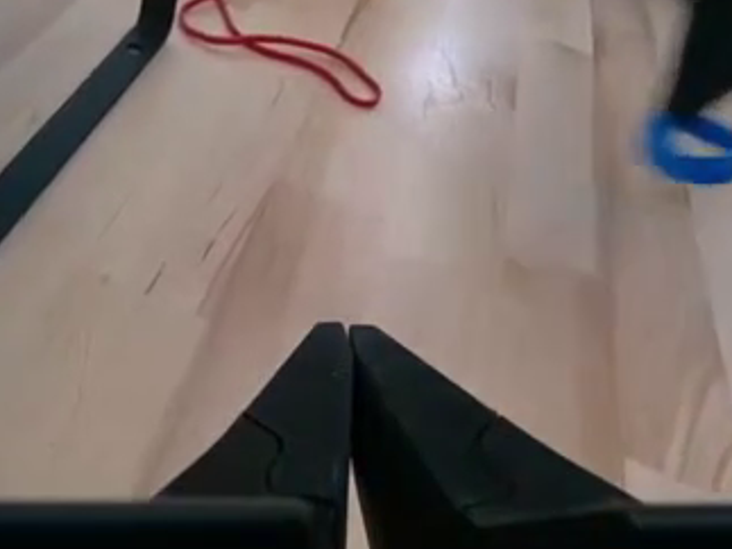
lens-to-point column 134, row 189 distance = 9.6 inches
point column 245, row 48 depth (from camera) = 12.6 inches
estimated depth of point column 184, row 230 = 9.5 inches
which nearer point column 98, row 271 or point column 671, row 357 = point column 98, row 271
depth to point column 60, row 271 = 8.4 inches
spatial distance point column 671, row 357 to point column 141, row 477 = 7.9 inches
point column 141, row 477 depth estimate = 7.2 inches
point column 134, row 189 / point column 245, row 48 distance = 4.3 inches
